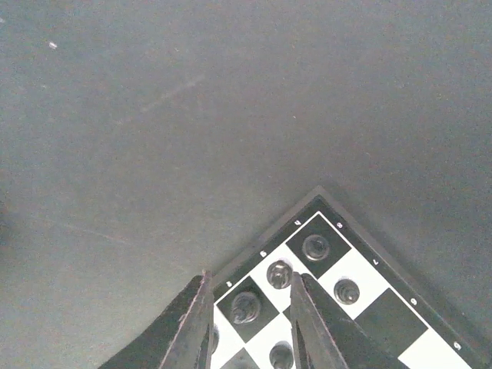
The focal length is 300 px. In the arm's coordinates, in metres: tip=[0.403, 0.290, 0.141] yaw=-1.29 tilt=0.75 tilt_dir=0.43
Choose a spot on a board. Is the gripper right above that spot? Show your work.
Board: at (392, 307)
Where the gripper would land: (274, 281)
Gap right in the image ≈ 0.072 m
Gap up in the image ≈ -0.016 m
Image right, in the arm's axes = (cos(yaw), sin(yaw)) = (cos(-1.29), sin(-1.29)) = (0.277, -0.961)
Image up, in the arm's axes = (-sin(yaw), cos(yaw)) = (0.961, 0.277)
Move = gap right · image right + gap up · image up = 0.072 · (0.277, -0.961) + (-0.016) · (0.961, 0.277) = (0.005, -0.074) m
New position = tip + move = (0.403, 0.290) + (0.005, -0.074) = (0.408, 0.216) m
Length of the move = √(0.005² + (-0.074)²) = 0.074 m
Lined up (within 0.02 m)? 0.074 ≥ 0.02, so no
